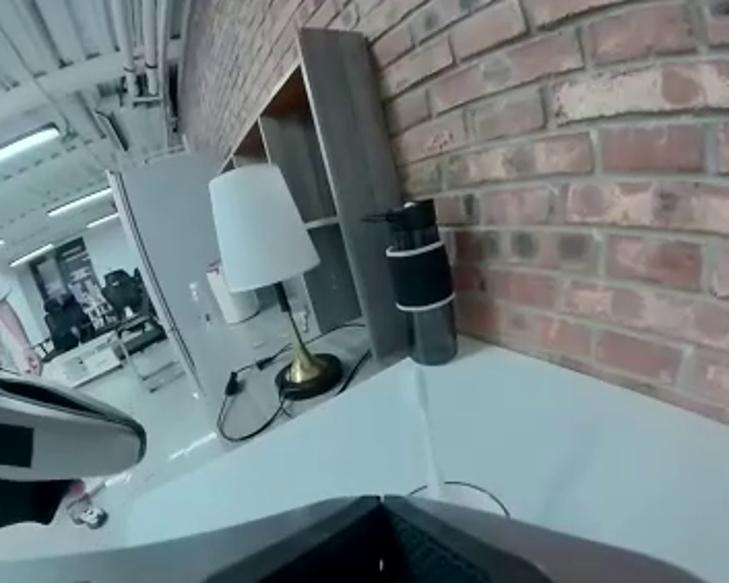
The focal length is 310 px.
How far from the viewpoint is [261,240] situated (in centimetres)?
45.2

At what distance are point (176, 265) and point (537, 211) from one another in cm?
154.0

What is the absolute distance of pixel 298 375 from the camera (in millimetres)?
540

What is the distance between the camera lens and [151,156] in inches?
145.81

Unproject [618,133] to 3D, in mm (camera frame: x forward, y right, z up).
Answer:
(258, 253, 173)

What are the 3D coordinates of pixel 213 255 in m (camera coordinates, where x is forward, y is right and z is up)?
(1.511, -0.749, 0.196)

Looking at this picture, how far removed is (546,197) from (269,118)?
0.598m

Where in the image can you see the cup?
(465, 497)

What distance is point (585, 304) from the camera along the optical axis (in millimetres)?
344

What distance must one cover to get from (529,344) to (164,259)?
1559 millimetres

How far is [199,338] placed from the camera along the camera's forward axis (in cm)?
105.0

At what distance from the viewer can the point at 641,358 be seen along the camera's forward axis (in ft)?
0.955

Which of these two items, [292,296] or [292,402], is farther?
[292,296]

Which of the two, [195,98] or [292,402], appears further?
[195,98]

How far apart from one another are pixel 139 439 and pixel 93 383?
4.358 metres

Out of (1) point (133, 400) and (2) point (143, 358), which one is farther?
(2) point (143, 358)

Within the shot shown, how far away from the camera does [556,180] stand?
1.102 feet

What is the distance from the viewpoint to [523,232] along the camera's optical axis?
39.6 cm
